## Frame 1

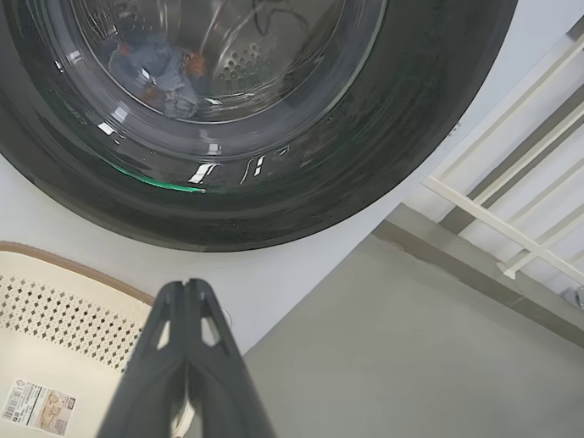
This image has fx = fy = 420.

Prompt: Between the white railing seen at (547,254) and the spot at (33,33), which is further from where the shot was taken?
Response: Between the white railing seen at (547,254) and the spot at (33,33), the one that lies farther from the camera is the white railing seen at (547,254).

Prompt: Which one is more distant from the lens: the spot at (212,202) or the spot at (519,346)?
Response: Between the spot at (212,202) and the spot at (519,346), the one lying at greater depth is the spot at (519,346).

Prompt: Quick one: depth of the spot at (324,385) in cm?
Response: The spot at (324,385) has a depth from the camera of 76.6 centimetres.

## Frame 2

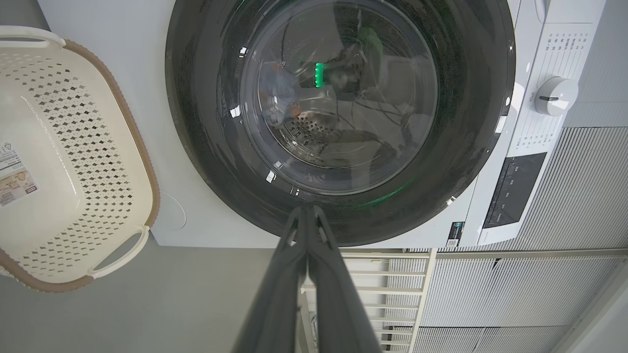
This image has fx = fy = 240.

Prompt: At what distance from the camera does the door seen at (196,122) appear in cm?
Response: The camera is separated from the door seen at (196,122) by 34.3 centimetres.

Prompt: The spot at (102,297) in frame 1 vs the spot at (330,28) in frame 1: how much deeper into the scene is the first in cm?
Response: Compared with the spot at (330,28) in frame 1, the spot at (102,297) in frame 1 is farther from the lens by 9.7 centimetres.

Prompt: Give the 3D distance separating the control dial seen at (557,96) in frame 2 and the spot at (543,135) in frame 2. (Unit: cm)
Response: A straight line from the control dial seen at (557,96) in frame 2 to the spot at (543,135) in frame 2 would be 5.6 centimetres long.

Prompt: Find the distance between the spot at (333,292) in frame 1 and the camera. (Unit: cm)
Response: From where the picture was taken, the spot at (333,292) in frame 1 is about 101.6 centimetres away.

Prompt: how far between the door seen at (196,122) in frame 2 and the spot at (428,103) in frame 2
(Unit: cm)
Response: A string stretched from the door seen at (196,122) in frame 2 to the spot at (428,103) in frame 2 would measure 33.3 centimetres.

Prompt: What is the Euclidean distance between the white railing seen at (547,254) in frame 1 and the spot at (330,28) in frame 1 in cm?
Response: From the white railing seen at (547,254) in frame 1 to the spot at (330,28) in frame 1 it is 154.8 centimetres.

